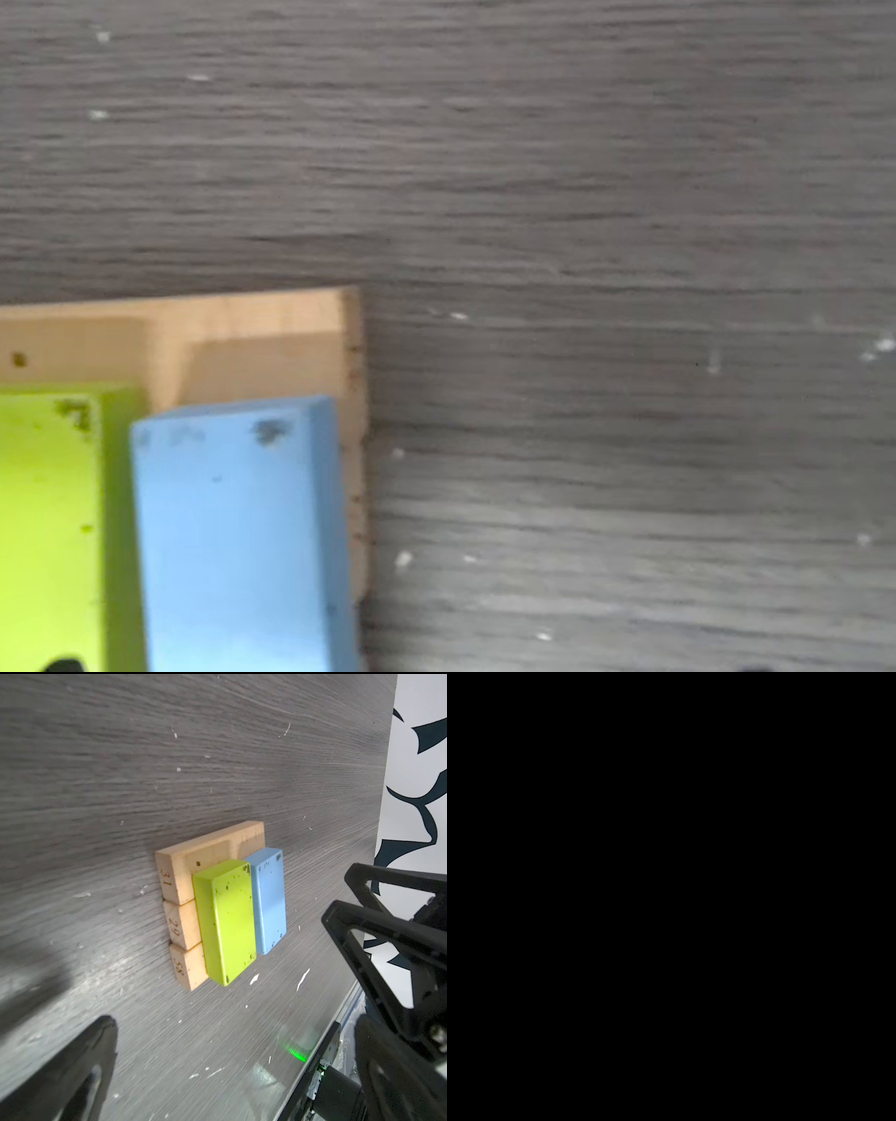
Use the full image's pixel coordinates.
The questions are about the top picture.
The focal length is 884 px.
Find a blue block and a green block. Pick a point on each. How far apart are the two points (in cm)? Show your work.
Blue block: pixel (244, 614), depth ≈ 13.3 cm
Green block: pixel (20, 546), depth ≈ 14.1 cm
Difference across the image ≈ 3.8 cm
Depth difference = 14.1 − 13.3 = 0.8 cm
Total distance = √(difference across the image² + depth difference²) = √(3.8² + 0.8²) = 3.9 cm
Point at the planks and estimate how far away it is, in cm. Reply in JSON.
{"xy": [160, 336], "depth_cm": 15.1}
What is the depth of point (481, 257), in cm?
15.5
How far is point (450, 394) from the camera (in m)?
0.15
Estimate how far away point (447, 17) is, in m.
0.16
